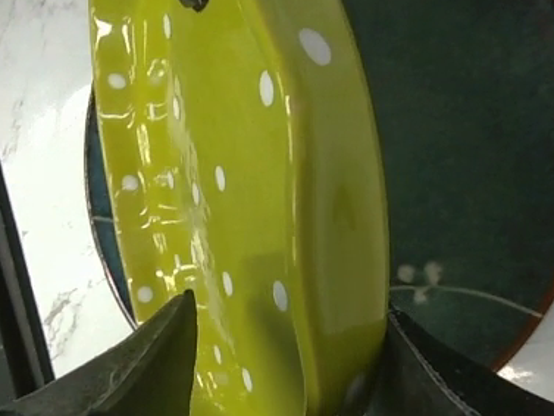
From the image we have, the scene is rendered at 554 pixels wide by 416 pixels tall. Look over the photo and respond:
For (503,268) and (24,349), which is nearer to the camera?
(503,268)

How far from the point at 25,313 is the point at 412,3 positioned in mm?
283

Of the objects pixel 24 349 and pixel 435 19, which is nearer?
pixel 435 19

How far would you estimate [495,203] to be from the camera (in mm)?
187

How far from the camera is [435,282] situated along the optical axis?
200mm

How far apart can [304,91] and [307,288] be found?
0.104 feet

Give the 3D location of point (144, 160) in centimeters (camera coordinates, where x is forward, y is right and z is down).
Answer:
(22.6, -5.1, -1.8)

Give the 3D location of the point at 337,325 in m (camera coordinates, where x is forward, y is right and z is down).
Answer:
(0.099, 0.010, 0.020)

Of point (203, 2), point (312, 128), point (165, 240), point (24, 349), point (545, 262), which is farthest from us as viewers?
point (24, 349)

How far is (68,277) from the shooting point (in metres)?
0.324

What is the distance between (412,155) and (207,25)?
0.296ft

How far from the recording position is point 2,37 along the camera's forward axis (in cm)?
35.0

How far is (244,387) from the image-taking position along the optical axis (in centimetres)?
18.4

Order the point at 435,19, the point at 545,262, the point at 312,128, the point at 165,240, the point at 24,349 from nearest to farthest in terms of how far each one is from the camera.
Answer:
the point at 312,128, the point at 545,262, the point at 435,19, the point at 165,240, the point at 24,349

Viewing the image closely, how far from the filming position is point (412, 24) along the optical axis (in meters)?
0.204

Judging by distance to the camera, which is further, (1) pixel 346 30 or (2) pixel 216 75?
(2) pixel 216 75

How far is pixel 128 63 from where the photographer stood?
0.703 feet

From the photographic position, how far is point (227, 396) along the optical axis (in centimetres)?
19.1

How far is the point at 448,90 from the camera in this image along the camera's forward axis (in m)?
0.198

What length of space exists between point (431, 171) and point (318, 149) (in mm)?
123

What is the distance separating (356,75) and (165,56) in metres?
0.114

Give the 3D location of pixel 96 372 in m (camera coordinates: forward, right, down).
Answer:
(0.095, -0.030, 0.028)

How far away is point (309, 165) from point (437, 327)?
0.415ft
